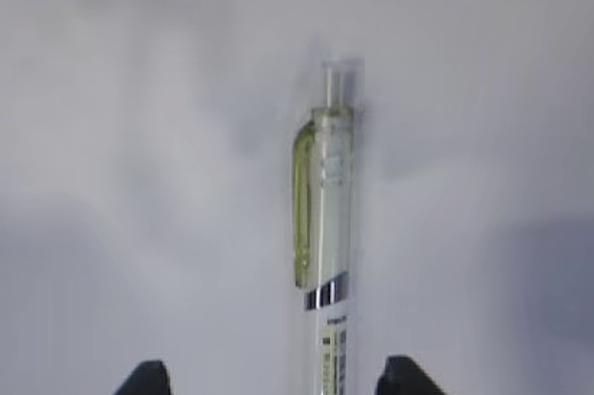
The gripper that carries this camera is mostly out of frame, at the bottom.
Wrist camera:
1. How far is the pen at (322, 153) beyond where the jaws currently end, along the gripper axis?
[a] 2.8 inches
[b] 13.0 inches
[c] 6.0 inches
[a]
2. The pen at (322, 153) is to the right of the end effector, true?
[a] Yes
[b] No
[a]
